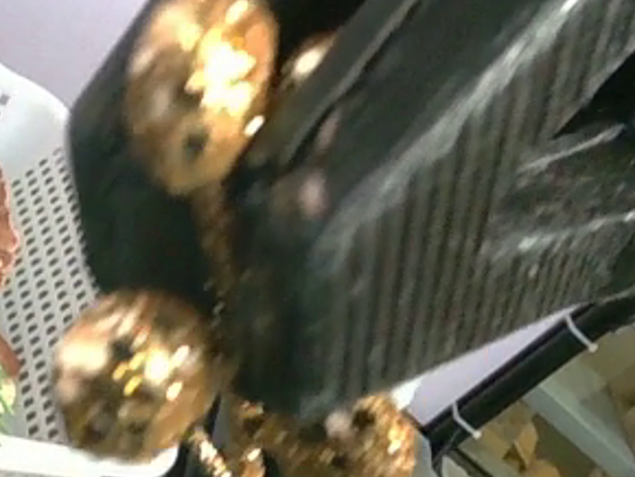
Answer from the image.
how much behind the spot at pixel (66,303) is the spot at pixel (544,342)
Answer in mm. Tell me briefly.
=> Roughly 365 millimeters farther from the camera.
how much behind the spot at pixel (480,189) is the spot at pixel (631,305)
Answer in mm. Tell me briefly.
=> Roughly 844 millimeters farther from the camera.
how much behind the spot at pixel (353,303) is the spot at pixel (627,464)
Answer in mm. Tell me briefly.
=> Roughly 2392 millimeters farther from the camera.
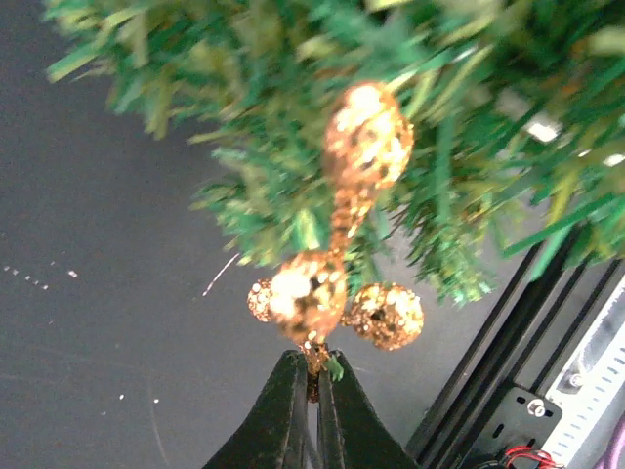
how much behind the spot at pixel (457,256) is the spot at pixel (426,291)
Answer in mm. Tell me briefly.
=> Roughly 188 millimeters farther from the camera.
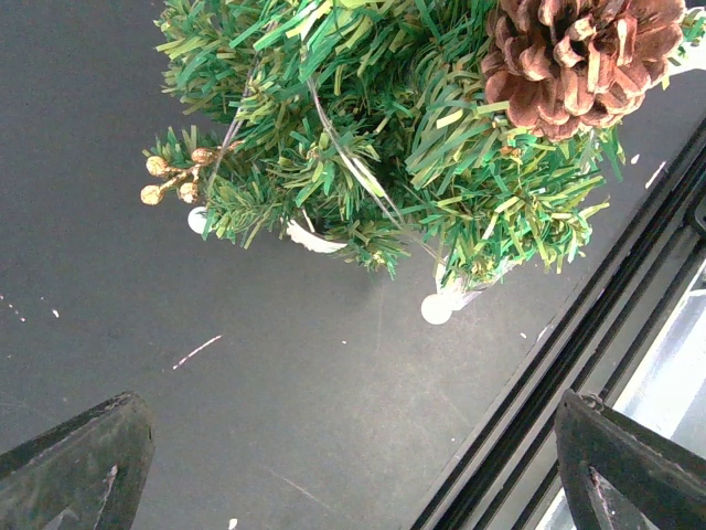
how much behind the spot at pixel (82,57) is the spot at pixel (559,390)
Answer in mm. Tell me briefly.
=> Roughly 68 millimeters farther from the camera.
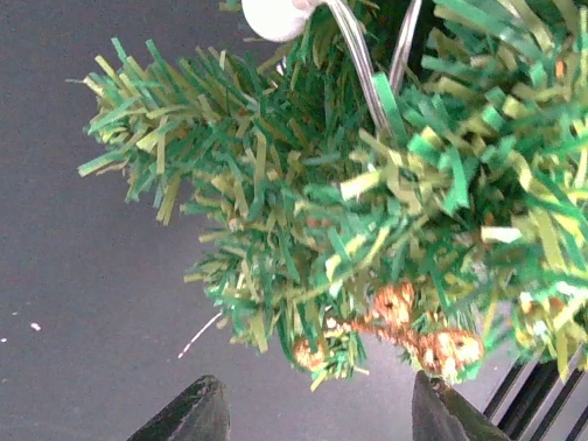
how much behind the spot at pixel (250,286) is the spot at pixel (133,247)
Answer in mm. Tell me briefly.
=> Roughly 189 millimeters farther from the camera.
